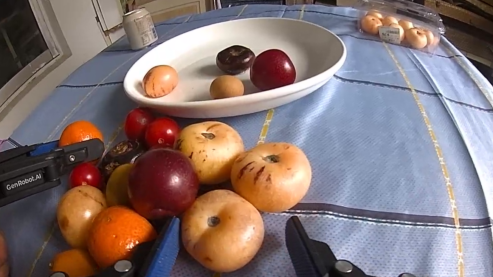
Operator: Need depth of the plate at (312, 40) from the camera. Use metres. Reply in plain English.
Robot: Measured from the camera, the plate at (312, 40) is 0.264 metres away.
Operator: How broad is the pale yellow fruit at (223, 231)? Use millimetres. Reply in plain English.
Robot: From the image, the width of the pale yellow fruit at (223, 231) is estimated at 41 millimetres.
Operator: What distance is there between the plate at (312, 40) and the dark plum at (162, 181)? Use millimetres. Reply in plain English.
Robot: Measured point to point, the plate at (312, 40) and the dark plum at (162, 181) are 271 millimetres apart.
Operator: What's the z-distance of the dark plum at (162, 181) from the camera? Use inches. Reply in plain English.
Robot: The dark plum at (162, 181) sits 4.2 inches from the camera.
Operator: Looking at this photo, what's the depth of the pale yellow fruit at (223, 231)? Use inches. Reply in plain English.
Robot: From where the picture was taken, the pale yellow fruit at (223, 231) is about 4.2 inches away.
